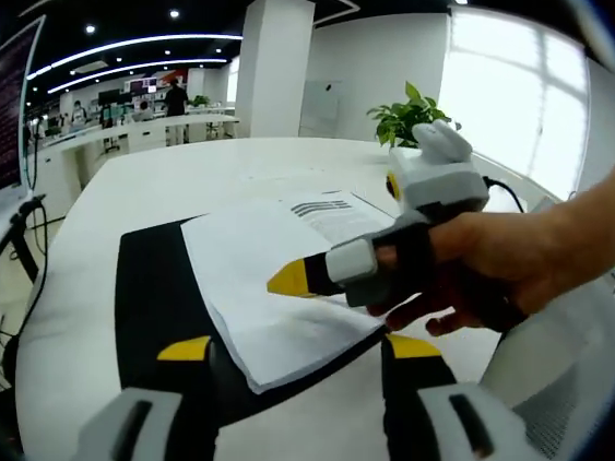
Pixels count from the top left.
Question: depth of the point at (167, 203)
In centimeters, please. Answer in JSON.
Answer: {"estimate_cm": 39.9}

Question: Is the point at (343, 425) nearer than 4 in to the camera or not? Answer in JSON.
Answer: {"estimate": false}

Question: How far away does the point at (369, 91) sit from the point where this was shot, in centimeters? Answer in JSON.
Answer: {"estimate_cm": 262.0}

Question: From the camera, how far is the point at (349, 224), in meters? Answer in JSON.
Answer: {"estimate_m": 0.387}

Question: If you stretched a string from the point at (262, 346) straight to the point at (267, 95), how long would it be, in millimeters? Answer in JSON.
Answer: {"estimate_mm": 2941}

